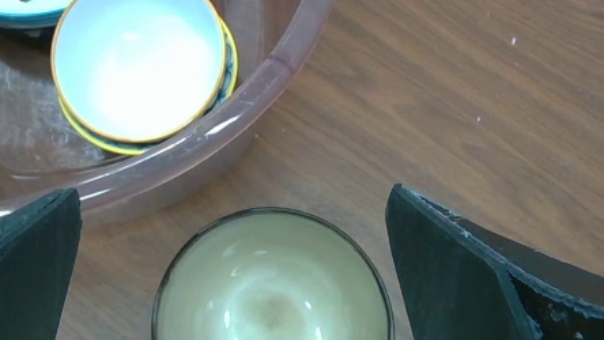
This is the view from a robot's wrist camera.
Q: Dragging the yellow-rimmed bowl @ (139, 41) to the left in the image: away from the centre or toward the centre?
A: away from the centre
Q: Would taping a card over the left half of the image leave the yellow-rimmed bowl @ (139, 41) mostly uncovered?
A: no
